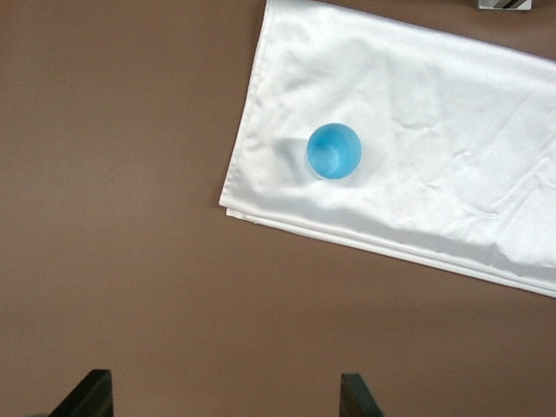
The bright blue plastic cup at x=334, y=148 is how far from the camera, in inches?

22.2 in

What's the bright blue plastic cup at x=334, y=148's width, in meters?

0.075 m

